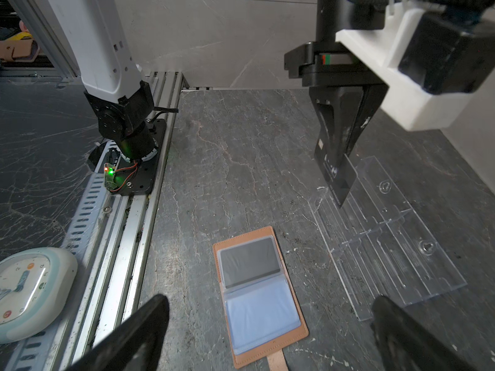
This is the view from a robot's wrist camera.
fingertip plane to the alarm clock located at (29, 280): 13 cm.
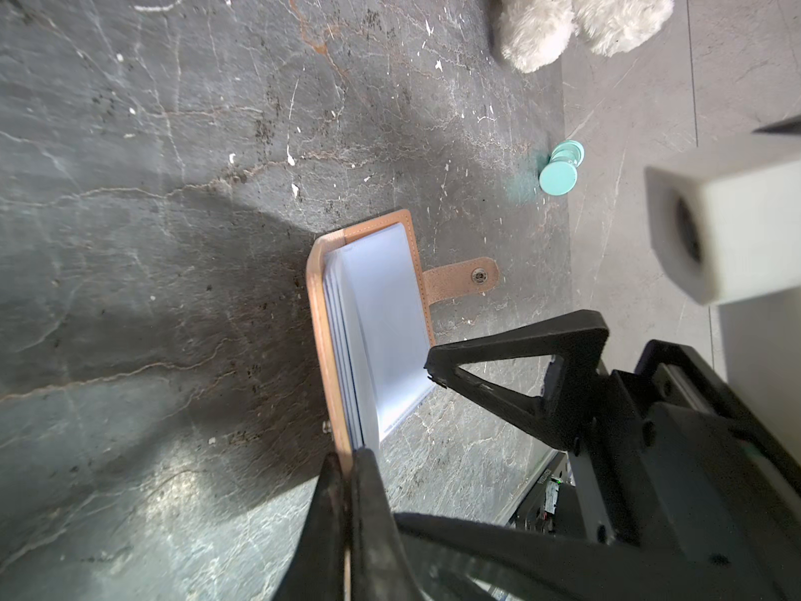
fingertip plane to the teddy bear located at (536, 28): 31 cm.
